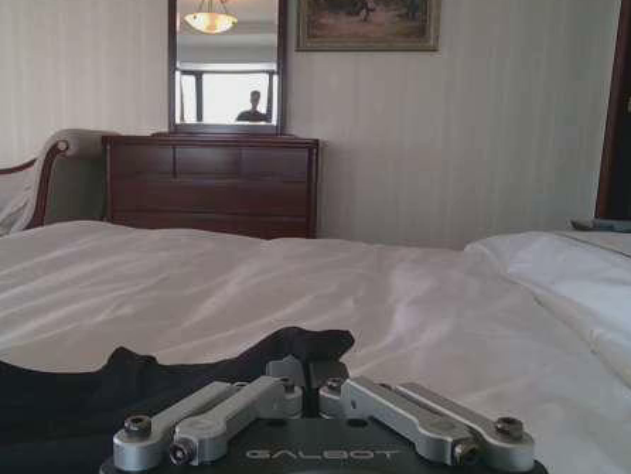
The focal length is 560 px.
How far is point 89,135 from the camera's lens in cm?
281.1

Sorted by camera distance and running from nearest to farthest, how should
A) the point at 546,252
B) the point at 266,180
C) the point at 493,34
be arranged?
1. the point at 546,252
2. the point at 266,180
3. the point at 493,34

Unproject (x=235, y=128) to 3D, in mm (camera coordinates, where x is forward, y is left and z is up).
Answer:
(3305, 482, 653)

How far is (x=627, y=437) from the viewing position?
0.47 m

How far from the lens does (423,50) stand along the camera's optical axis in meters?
3.19

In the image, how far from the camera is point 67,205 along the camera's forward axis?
113.86 inches

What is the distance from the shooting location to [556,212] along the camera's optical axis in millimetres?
3295

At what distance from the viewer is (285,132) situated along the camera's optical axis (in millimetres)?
3314

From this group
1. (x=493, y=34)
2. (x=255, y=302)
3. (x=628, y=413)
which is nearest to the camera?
(x=628, y=413)

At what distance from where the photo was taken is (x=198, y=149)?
2.87 metres

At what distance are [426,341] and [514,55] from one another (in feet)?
9.63

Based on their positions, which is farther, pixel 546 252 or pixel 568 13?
pixel 568 13

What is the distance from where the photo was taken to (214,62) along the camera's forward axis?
3.24m

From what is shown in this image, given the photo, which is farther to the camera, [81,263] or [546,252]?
[546,252]

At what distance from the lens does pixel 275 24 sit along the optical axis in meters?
3.19

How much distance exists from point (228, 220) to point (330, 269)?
6.421ft

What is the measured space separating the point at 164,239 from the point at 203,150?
172.6 cm

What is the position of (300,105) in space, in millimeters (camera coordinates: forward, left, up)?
(3292, 92, 779)

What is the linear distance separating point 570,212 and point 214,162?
80.49 inches

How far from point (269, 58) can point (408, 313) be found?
8.997ft

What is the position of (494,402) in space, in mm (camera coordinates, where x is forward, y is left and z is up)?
(513, -162, -151)

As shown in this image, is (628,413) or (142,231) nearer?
(628,413)

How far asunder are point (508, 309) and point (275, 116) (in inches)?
104.46
